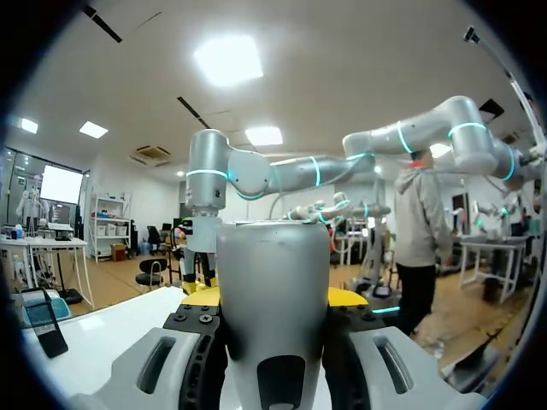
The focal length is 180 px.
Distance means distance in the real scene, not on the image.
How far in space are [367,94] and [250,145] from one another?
8.057ft

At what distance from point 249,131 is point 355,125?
5.956 feet

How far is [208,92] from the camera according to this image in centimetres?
181.8

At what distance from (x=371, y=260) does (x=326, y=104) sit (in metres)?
2.099

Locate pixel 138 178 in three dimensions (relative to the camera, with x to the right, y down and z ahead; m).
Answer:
(-3.996, -0.923, 3.991)

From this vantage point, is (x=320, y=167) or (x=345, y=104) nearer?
(x=320, y=167)

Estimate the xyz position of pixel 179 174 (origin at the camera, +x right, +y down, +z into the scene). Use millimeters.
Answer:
(-2901, -1083, 4743)

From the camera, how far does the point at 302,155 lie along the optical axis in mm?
3824

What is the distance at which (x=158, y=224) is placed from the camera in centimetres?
477.5

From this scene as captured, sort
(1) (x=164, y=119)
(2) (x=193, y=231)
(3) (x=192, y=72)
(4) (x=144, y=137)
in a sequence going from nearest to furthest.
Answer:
1. (2) (x=193, y=231)
2. (3) (x=192, y=72)
3. (1) (x=164, y=119)
4. (4) (x=144, y=137)

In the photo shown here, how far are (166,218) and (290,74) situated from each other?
5415 mm

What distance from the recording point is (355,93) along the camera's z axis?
1789mm

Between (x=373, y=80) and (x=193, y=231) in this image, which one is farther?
(x=373, y=80)

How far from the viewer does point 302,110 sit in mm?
2317

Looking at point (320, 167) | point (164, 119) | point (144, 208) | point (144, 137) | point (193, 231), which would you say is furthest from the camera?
point (144, 208)

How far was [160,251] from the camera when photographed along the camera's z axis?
4.609 m

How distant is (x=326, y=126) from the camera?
272.3cm

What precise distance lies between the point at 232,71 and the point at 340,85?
126.3 centimetres

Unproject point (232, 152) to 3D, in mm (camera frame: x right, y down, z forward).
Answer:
(-106, -139, 404)

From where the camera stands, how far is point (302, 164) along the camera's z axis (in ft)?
1.625

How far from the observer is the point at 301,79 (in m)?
1.677

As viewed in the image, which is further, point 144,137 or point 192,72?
point 144,137

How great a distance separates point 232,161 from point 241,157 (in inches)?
0.89
